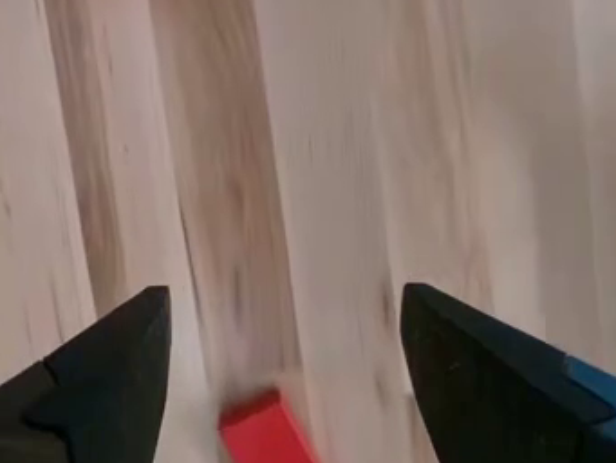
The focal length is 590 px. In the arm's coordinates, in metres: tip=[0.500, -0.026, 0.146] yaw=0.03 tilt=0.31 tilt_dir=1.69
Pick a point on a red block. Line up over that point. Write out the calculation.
Red block: pixel (266, 442)
Going straight down, the gripper lands at: (274, 233)
Gap right in the picture ≈ -0.004 m
Gap up in the picture ≈ -0.089 m
Picture right, in the arm's axes = (cos(yaw), sin(yaw)) = (cos(0.03), sin(0.03)) = (1.000, 0.030)
Picture up, in the arm's axes = (-sin(yaw), cos(yaw)) = (-0.030, 1.000)
Move = gap right × picture right + gap up × picture up = -0.004 × (1.000, 0.030) + (-0.089) × (-0.030, 1.000) = (-0.001, -0.089) m
Goal = tip + move = (0.500, -0.026) + (-0.001, -0.089) = (0.499, -0.115) m
Distance to move = √((-0.001)² + (-0.089)²) = 0.089 m
Already lined up (within 0.02 m)? 0.089 ≥ 0.02, so no
